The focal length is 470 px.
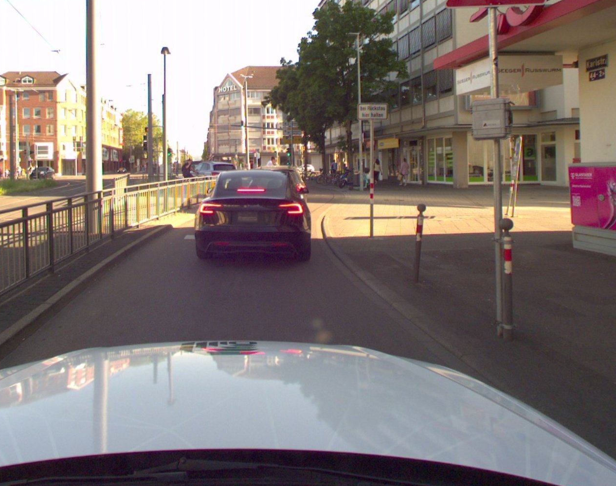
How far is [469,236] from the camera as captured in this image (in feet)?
32.6

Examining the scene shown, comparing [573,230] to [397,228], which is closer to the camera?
[573,230]

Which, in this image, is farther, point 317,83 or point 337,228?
point 317,83

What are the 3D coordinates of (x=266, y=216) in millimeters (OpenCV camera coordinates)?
(-655, -394, 6950)

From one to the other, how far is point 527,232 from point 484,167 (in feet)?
58.8

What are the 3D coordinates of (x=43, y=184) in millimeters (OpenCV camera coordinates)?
(-18098, -3654, 29230)

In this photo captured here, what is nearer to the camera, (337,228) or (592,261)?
(592,261)

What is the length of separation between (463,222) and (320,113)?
2352 cm

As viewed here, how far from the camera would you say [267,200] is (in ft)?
22.5

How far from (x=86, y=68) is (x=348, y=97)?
22457 millimetres

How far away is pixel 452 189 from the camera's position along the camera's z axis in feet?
85.4

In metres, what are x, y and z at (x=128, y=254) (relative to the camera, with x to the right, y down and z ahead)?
(-3.03, 0.22, 7.64)

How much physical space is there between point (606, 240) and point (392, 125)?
92.7ft

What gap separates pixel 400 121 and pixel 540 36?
26.8 meters

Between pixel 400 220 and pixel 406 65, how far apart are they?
2280 centimetres

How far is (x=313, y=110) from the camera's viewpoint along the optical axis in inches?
1098

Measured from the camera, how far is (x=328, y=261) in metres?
7.76

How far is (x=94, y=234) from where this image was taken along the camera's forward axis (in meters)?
7.41

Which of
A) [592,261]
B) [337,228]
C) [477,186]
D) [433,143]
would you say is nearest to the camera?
[592,261]

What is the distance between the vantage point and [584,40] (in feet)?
26.5

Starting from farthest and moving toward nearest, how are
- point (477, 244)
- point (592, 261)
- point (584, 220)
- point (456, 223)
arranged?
point (456, 223) → point (477, 244) → point (584, 220) → point (592, 261)

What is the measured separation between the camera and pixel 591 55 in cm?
841

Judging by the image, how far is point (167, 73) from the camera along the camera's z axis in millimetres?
12005
